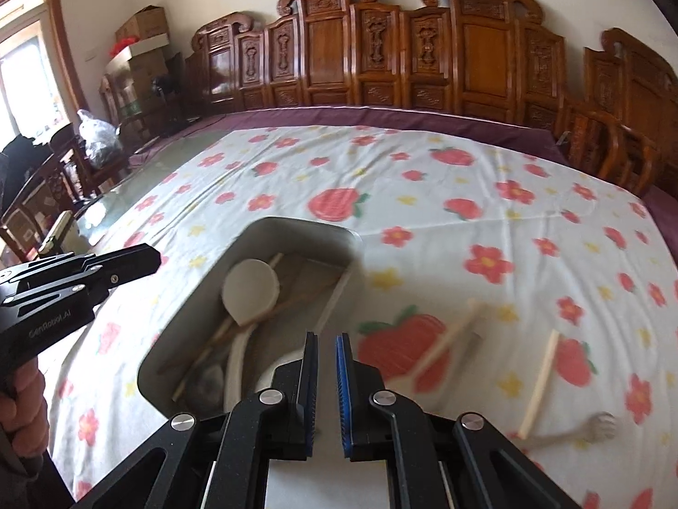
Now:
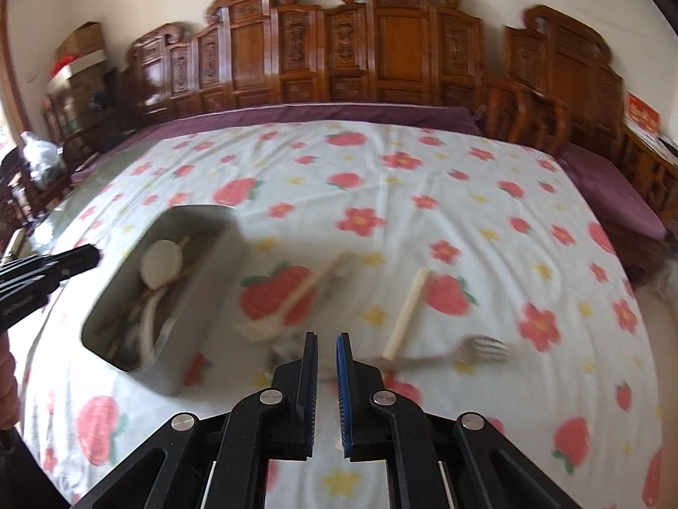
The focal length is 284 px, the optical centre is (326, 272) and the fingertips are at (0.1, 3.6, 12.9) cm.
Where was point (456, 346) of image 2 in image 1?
[581, 424]
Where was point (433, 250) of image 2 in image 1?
[561, 307]
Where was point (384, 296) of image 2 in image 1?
[519, 362]
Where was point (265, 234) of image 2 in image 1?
[382, 265]
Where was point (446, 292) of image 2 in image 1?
[572, 359]
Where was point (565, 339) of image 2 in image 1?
[654, 411]
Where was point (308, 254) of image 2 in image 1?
[439, 300]
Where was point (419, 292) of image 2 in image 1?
[552, 359]
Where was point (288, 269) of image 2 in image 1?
[416, 318]
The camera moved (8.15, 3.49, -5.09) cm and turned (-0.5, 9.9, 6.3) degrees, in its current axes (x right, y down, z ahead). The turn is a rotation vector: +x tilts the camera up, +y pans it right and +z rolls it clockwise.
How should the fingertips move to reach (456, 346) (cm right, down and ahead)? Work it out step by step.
Match in image 1: (581, 424)
Lens distortion: too large to triangulate
Estimated depth ≈ 22.6 cm
Right of the camera ≈ 11.5 cm
Down from the camera ≈ 6.5 cm
Offset = (right, down, depth) − fingertips = (11.5, 6.5, 22.6) − (0.1, 3.6, 12.9) = (11.4, 2.9, 9.7) cm
If I closed now, would that point be between the fingertips? no
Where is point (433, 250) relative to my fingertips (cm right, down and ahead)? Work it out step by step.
Match in image 1: (561, 307)
Lens distortion: too large to triangulate
Estimated depth ≈ 30.4 cm
Right of the camera ≈ 12.1 cm
Down from the camera ≈ -2.5 cm
Offset = (right, down, depth) − fingertips = (12.1, -2.5, 30.4) − (0.1, 3.6, 12.9) = (12.0, -6.1, 17.5) cm
If I closed now, would that point be between the fingertips? no
